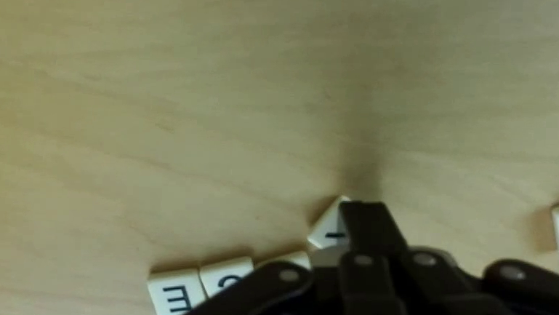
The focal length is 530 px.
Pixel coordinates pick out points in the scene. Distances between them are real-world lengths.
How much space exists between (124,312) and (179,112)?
8.2cm

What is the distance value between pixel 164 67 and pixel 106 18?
2.0cm

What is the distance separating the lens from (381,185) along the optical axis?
0.170 metres

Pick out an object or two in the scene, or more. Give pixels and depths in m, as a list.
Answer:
- letter tile (330,231): 0.177 m

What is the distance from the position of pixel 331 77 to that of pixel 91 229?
0.094 metres

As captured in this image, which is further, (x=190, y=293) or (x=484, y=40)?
(x=190, y=293)

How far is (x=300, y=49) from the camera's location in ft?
0.496

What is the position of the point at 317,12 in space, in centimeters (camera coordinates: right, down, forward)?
(1.0, -4.0, 14.7)

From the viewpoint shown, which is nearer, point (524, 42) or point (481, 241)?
point (524, 42)

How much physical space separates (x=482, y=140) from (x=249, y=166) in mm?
71

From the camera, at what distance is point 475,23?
0.148 metres

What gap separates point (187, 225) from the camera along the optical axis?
176mm

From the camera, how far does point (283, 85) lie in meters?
0.156

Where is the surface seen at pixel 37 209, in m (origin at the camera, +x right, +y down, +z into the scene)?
(-0.079, 0.017, 0.173)

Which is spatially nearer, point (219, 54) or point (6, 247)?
point (219, 54)

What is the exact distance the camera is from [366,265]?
0.411 ft

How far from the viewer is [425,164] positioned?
167 mm

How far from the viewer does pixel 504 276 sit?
11.9 cm
